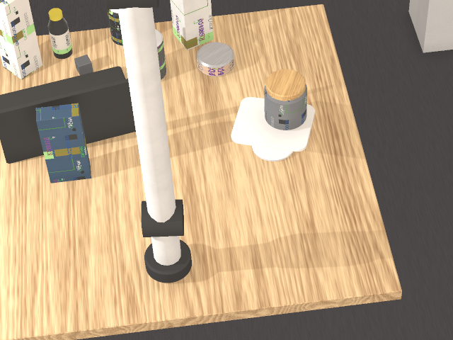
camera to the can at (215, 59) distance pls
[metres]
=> Roughly 2.61 m
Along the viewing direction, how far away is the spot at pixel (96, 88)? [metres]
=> Roughly 2.34 m
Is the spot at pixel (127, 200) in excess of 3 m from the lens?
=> No
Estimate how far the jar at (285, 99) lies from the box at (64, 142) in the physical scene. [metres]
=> Roughly 0.46 m
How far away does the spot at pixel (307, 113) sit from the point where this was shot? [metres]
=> Roughly 2.44 m
